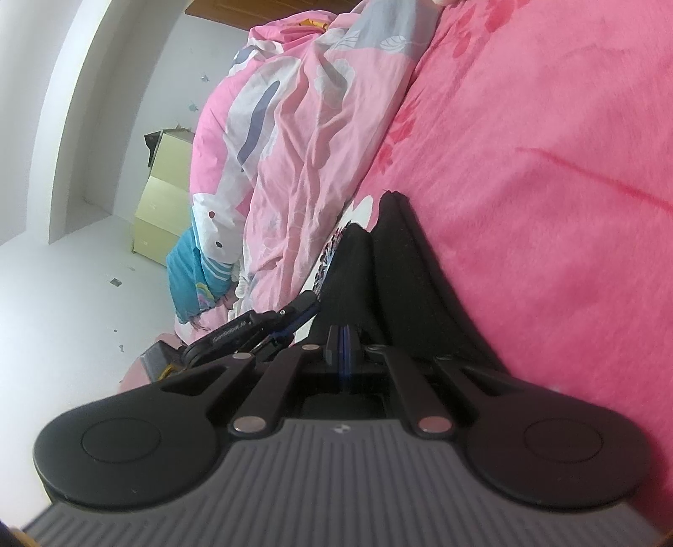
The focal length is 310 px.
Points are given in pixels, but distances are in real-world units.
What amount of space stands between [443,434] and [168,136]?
8.085 ft

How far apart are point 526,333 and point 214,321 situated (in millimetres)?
1083

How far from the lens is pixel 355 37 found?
1.520ft

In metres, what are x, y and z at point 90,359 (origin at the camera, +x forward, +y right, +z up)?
(1.283, -1.428, -0.581)

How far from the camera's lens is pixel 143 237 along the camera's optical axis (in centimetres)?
217.6

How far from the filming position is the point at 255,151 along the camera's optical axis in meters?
0.766

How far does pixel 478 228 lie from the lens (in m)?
0.133

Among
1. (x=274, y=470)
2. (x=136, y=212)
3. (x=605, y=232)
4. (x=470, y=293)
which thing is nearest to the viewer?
(x=274, y=470)

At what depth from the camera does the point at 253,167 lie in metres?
0.788

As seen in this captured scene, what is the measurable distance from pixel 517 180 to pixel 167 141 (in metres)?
2.422

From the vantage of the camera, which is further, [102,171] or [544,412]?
[102,171]

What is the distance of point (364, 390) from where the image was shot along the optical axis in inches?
3.60

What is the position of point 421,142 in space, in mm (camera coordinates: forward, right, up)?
(271, 72, 106)

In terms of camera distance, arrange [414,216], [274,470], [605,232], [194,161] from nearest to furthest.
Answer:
[274,470] → [605,232] → [414,216] → [194,161]

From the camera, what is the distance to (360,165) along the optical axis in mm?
440

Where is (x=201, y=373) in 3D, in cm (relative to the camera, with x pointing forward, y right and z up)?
(7.3, -3.7, -3.0)

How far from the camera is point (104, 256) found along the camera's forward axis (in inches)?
80.02

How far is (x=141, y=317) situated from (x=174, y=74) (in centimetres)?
197.3

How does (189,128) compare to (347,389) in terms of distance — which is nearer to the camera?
(347,389)

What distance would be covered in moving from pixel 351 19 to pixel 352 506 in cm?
85.3

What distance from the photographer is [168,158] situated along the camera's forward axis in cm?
200.5

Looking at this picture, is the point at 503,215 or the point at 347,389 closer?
the point at 347,389

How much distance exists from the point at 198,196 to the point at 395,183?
29.60 inches
